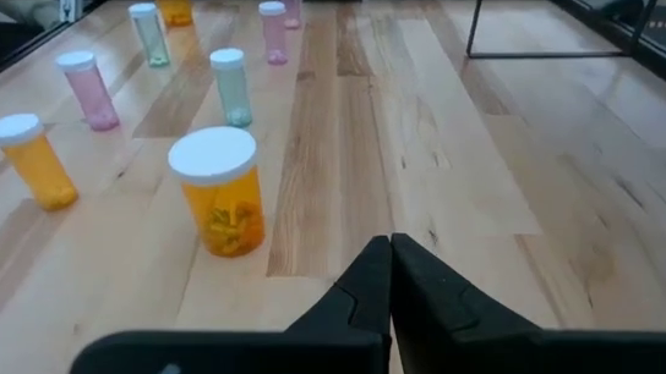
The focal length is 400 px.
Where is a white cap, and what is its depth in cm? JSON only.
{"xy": [209, 155], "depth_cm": 20.5}
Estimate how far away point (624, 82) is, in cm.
43.2
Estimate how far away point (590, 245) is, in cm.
25.0
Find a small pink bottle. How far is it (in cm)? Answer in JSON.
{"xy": [76, 61], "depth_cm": 30.4}
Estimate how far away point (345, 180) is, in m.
0.30
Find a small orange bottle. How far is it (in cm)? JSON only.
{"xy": [14, 132], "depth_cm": 22.8}
